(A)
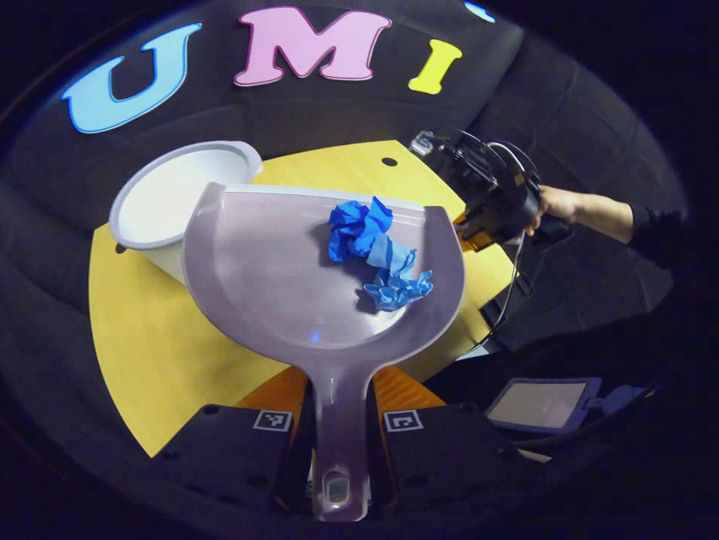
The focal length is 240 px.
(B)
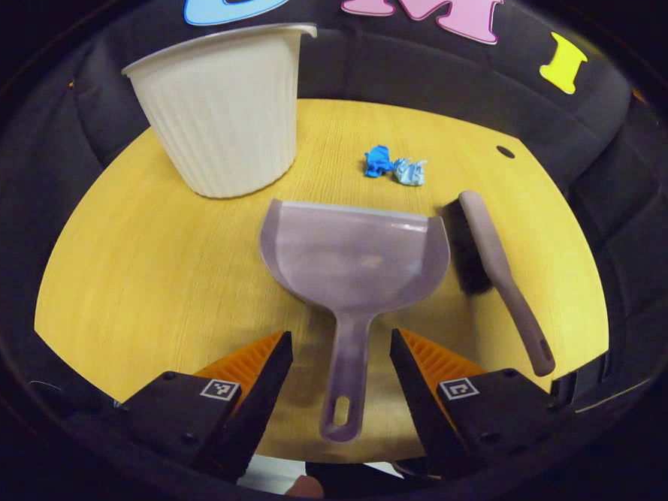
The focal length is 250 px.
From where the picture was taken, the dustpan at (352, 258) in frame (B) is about 8 inches away.
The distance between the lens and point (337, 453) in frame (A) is 3 inches.
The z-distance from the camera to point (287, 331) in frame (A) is 6 inches.
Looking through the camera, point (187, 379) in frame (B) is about 3 inches away.
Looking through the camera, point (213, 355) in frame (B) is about 6 inches away.
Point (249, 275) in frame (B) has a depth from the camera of 8 inches.
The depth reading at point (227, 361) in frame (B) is 4 inches.
